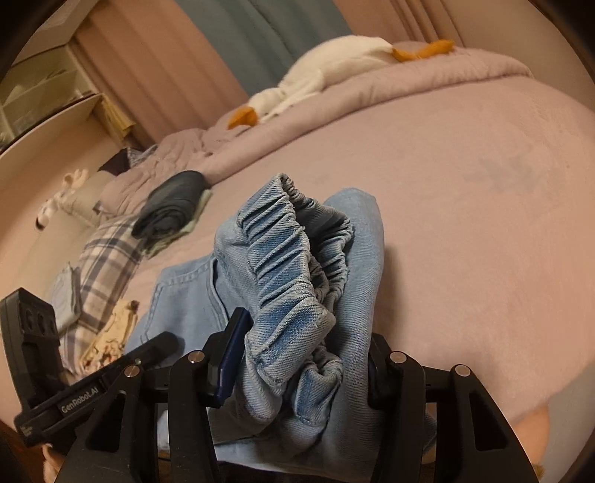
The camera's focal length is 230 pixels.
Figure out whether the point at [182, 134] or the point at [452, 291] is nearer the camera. point at [452, 291]
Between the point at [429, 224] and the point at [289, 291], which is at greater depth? point at [429, 224]
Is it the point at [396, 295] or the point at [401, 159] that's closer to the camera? point at [396, 295]
